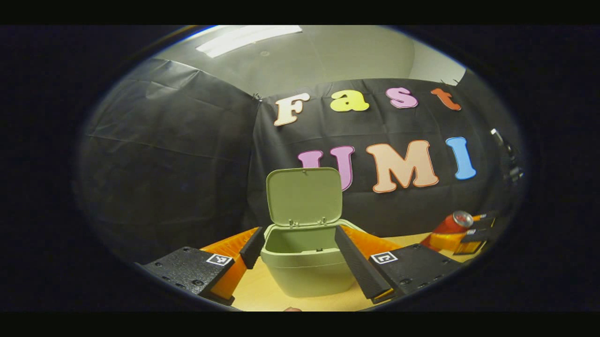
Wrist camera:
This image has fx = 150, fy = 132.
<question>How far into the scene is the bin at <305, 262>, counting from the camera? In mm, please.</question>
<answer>187 millimeters.</answer>
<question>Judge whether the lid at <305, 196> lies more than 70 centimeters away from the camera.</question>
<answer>No.</answer>
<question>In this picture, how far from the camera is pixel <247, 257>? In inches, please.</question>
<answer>4 inches.</answer>
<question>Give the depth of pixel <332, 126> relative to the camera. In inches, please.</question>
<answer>30 inches.</answer>
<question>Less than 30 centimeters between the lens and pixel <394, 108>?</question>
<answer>No.</answer>
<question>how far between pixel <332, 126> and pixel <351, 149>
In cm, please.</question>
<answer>20 centimeters.</answer>
